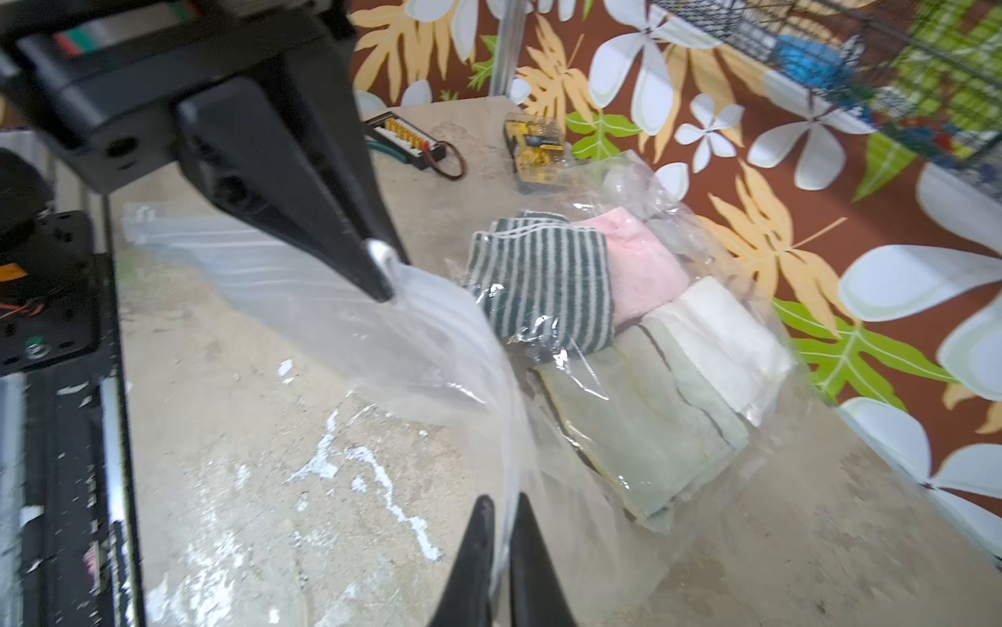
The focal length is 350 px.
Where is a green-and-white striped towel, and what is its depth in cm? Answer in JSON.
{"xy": [537, 281], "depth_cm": 43.4}
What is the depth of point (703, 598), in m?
0.319
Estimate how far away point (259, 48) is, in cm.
10.2
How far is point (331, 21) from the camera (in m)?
0.131
